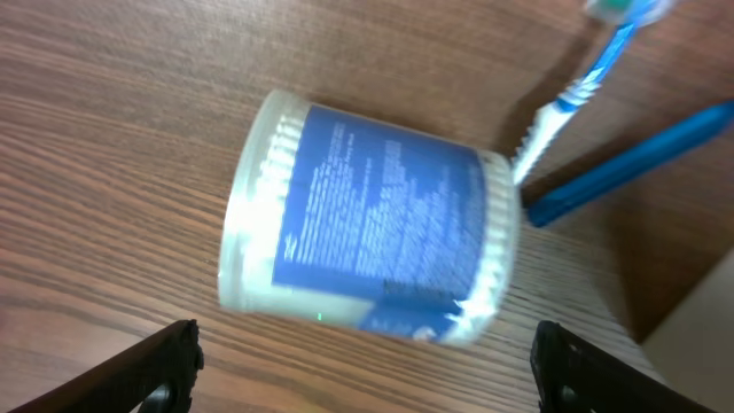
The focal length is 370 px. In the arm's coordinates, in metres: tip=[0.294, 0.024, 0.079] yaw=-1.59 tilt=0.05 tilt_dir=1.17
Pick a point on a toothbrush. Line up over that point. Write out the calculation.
Toothbrush: at (554, 115)
Where the gripper would land: (375, 193)
Gap right in the picture ≈ 0.072 m
Gap up in the picture ≈ 0.041 m
Picture right, in the arm's axes = (cos(yaw), sin(yaw)) = (cos(-1.59), sin(-1.59)) = (-0.019, -1.000)
Picture up, in the arm's axes = (-sin(yaw), cos(yaw)) = (1.000, -0.019)
Move = gap right · picture right + gap up · picture up = 0.072 · (-0.019, -1.000) + 0.041 · (1.000, -0.019) = (0.040, -0.073) m
Goal = tip + move = (0.294, 0.024) + (0.040, -0.073) = (0.334, -0.049) m
Distance to move = √(0.040² + (-0.073)²) = 0.083 m
Already lined up (within 0.02 m)? 0.083 ≥ 0.02, so no
